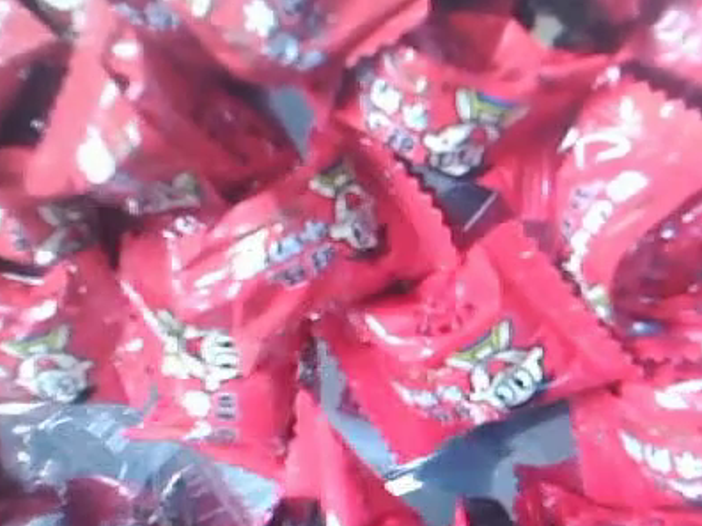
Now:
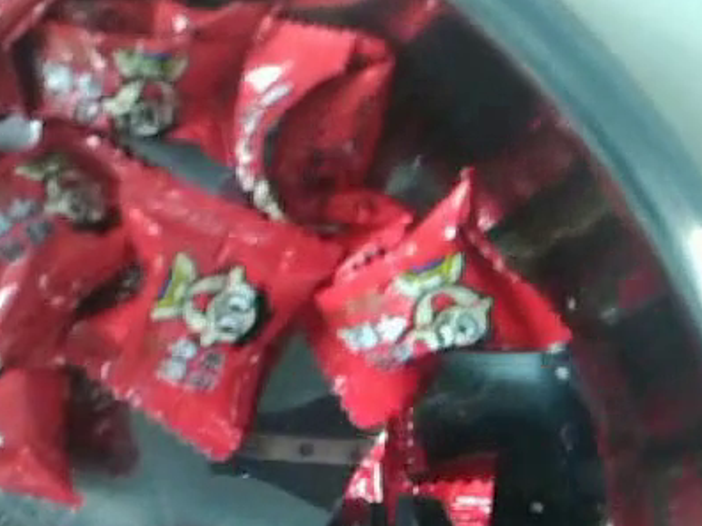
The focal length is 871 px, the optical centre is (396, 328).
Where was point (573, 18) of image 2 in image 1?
out of view
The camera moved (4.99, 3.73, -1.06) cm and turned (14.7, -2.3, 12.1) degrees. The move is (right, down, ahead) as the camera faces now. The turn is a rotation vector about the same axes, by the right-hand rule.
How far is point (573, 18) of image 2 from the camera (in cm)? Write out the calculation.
Same point in image 1: out of view, so can't triangulate
Depth ~ 10.1 cm
